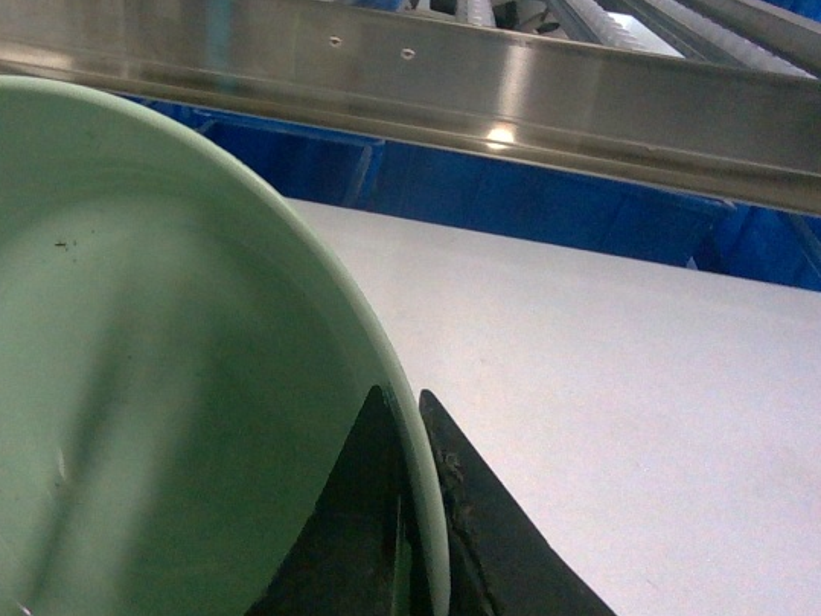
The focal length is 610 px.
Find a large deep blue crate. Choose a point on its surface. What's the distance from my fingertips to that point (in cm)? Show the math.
Where the fingertips would meet: at (402, 409), depth ≈ 10.1 cm
Large deep blue crate: at (410, 186), depth ≈ 84.9 cm
Ahead = object depth - fingertip depth = 84.9 - 10.1 = 74.8 cm
Right of the fingertips ≈ 7.8 cm
Down from the fingertips ≈ -13.9 cm
Distance = sqrt(ahead^2 + right^2 + down^2) = sqrt(74.8^2 + 7.8^2 + (-13.9)^2) = 76.5 cm
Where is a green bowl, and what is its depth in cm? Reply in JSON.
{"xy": [115, 363], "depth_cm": 12.2}
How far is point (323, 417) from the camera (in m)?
0.099
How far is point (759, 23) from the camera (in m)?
0.784
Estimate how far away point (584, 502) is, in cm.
37.1
